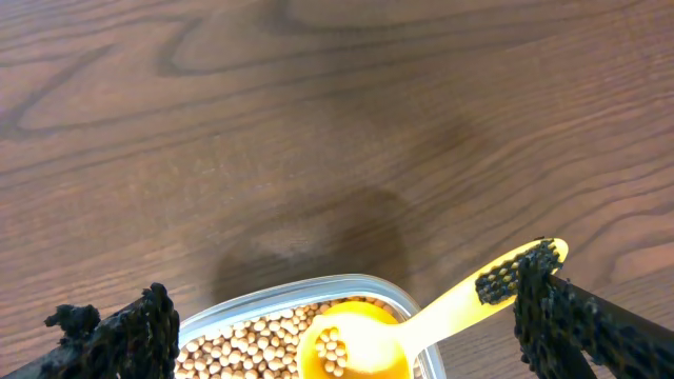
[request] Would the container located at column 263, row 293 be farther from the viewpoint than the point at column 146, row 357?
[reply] Yes
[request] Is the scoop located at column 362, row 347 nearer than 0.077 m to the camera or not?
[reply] No
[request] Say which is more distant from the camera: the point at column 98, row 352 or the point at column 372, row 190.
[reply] The point at column 372, row 190
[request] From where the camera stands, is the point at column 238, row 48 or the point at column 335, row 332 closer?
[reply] The point at column 335, row 332
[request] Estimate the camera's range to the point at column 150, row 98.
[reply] Approximately 0.266 m
